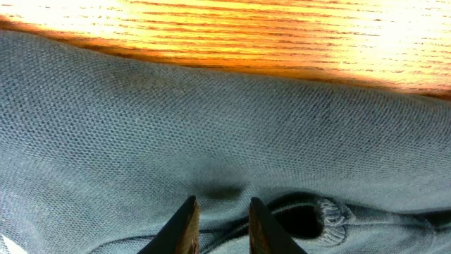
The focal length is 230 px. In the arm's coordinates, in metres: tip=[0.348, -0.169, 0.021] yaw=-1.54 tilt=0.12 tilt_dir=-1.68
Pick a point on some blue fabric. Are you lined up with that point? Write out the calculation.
Blue fabric: at (132, 134)
Where the gripper would land: (222, 201)
Offset right in the picture ≈ -0.029 m
Offset up in the picture ≈ 0.040 m
Picture right, in the arm's axes = (cos(yaw), sin(yaw)) = (cos(-1.54), sin(-1.54)) = (0.031, -1.000)
Picture up, in the arm's axes = (-sin(yaw), cos(yaw)) = (1.000, 0.031)
Move = offset right × picture right + offset up × picture up = -0.029 × (0.031, -1.000) + 0.040 × (1.000, 0.031) = (0.039, 0.030) m
Goal = tip + move = (0.348, -0.169) + (0.039, 0.030) = (0.387, -0.139) m
Length of the move = √(0.039² + 0.030²) = 0.049 m
Lined up (within 0.02 m)? 0.049 ≥ 0.02, so no
